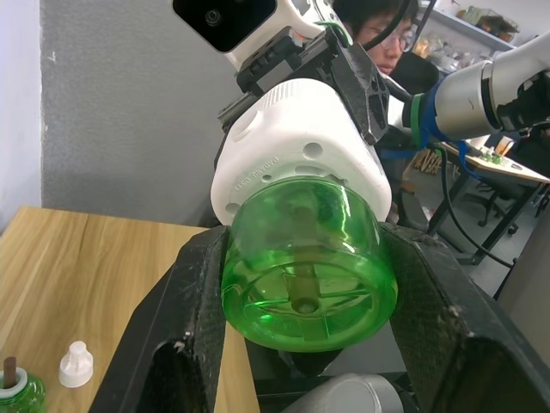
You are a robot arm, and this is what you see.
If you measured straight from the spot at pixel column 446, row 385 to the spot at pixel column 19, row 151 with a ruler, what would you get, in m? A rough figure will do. 0.61
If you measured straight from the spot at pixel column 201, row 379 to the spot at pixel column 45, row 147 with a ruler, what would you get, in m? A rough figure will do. 0.69
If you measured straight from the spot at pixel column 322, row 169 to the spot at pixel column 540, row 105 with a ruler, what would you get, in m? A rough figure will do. 0.26
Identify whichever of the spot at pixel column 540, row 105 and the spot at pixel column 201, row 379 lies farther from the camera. spot at pixel column 540, row 105
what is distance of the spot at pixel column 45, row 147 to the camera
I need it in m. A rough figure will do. 0.61
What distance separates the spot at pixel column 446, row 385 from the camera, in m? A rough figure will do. 0.06
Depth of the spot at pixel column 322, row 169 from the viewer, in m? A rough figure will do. 0.10
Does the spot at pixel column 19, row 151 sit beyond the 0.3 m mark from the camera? Yes
